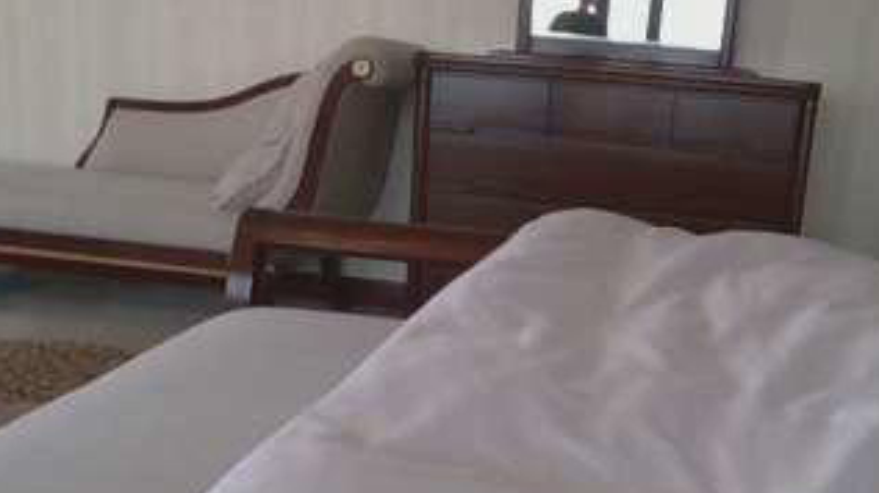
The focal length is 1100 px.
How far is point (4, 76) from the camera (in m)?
3.814
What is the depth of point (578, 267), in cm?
127.8
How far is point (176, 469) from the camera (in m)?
1.073
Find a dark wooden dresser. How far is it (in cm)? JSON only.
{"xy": [694, 148], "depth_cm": 312.1}
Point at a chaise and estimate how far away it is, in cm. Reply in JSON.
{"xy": [170, 170], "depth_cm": 366.1}
